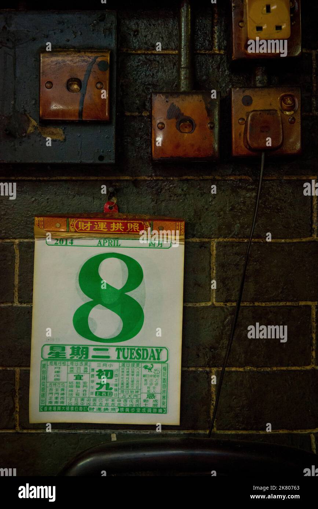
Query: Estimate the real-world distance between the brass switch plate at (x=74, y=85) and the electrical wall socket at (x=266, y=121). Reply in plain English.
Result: Approximately 0.241 m.
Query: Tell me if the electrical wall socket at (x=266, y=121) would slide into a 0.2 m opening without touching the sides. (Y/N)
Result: Y.
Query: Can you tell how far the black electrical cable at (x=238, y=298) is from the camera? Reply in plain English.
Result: 0.565 m from the camera.
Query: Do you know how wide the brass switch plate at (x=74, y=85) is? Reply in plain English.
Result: It's about 0.092 m across.
